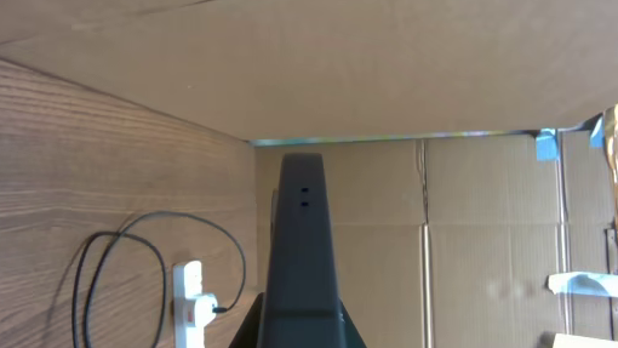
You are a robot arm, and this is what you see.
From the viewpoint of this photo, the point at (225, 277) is 87.8 cm away.
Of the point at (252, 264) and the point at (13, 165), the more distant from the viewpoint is the point at (252, 264).
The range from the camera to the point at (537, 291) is 91.1 cm.
